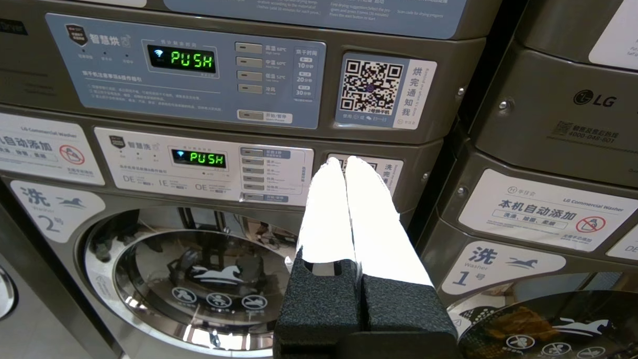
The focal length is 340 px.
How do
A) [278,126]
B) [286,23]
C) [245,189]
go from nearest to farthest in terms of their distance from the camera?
1. [286,23]
2. [278,126]
3. [245,189]

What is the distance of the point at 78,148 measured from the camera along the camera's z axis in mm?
455

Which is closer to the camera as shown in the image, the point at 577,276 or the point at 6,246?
the point at 577,276

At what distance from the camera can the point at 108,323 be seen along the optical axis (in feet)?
2.740

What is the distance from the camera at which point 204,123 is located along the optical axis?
414 mm

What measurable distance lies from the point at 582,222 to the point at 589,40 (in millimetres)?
256

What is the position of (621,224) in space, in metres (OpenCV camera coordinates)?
(0.403, 0.060, 0.454)

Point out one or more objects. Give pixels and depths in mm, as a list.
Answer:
- dryer panel [189, 72]: 370 mm
- QR sticker [390, 172]: 468 mm

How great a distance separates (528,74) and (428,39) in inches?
4.61

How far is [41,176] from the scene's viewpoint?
0.499m

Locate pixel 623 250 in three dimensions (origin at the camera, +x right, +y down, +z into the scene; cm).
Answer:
(43.2, 10.1, 48.4)

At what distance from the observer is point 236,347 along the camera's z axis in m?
0.843

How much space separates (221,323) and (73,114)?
55.7 cm

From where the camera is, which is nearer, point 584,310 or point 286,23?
point 286,23

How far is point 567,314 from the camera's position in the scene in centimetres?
63.7

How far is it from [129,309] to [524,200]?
31.37 inches

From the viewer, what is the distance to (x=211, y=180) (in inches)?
18.81

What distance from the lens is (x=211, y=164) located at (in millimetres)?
461
